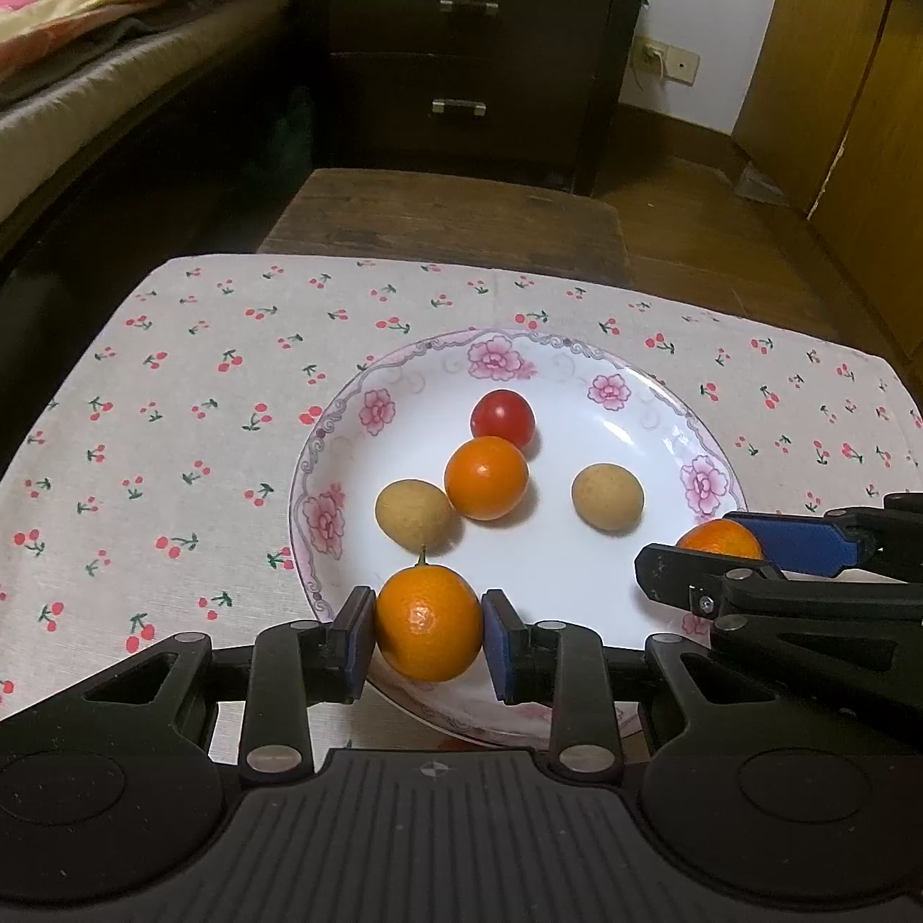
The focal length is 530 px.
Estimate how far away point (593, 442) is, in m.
0.242
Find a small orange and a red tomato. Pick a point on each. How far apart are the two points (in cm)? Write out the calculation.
Small orange: pixel (484, 478), depth ≈ 19.9 cm
Red tomato: pixel (504, 414), depth ≈ 22.1 cm
Difference across the image ≈ 2.9 cm
Depth difference = 22.1 - 19.9 = 2.2 cm
Total distance = sqrt(difference across the image^2 + depth difference^2) = sqrt(2.9^2 + 2.2^2) = 3.6 cm
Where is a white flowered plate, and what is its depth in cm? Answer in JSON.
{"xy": [397, 421], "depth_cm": 23.3}
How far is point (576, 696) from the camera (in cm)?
7.8
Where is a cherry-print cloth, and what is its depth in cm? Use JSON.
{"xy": [137, 520], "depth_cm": 21.2}
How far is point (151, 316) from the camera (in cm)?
28.8
